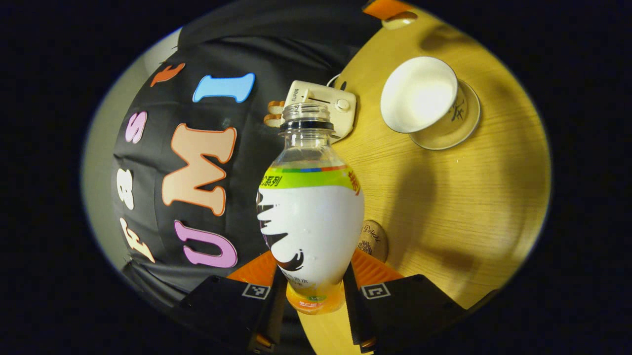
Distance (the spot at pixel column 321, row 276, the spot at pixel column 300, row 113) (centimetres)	11.0
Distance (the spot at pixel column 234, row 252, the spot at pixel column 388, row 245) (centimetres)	65.2
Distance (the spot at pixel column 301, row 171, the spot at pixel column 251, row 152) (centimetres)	55.3
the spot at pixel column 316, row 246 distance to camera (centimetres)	7.1
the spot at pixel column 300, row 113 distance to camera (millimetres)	82
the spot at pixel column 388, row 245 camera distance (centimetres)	16.5
